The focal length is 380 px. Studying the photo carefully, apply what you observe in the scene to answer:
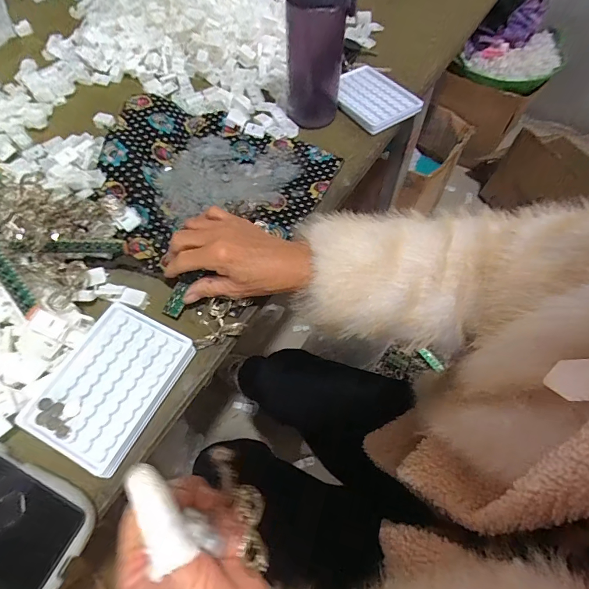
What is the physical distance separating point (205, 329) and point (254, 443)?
0.324 meters

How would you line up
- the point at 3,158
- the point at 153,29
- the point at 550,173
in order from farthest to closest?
the point at 550,173 > the point at 153,29 > the point at 3,158

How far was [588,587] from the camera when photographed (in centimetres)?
16.8

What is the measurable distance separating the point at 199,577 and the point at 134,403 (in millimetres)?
156

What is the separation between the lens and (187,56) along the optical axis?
0.606 metres

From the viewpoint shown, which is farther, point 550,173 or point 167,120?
point 550,173

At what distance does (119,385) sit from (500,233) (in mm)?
371

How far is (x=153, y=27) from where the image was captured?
60.6 centimetres

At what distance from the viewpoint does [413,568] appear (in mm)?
266

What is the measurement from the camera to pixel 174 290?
1.312 feet

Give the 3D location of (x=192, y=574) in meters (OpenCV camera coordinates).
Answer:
(-0.059, 0.162, 0.218)

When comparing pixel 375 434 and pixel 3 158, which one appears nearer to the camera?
pixel 375 434

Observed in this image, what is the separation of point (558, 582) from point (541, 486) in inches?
1.73

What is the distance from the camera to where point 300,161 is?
1.641 feet

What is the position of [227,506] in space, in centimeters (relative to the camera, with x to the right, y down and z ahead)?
(-4.6, 14.6, 26.1)

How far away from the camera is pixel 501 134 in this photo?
4.384 ft

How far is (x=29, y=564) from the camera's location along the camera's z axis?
0.380 metres

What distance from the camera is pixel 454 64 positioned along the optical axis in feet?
3.798

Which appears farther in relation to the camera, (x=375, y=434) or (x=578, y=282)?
(x=375, y=434)

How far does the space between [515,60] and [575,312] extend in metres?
1.271

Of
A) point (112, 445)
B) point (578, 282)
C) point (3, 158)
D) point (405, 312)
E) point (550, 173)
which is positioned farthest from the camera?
point (550, 173)

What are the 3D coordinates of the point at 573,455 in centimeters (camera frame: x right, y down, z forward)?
(14.4, 8.3, 19.5)

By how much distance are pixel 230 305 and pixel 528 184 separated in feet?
4.305
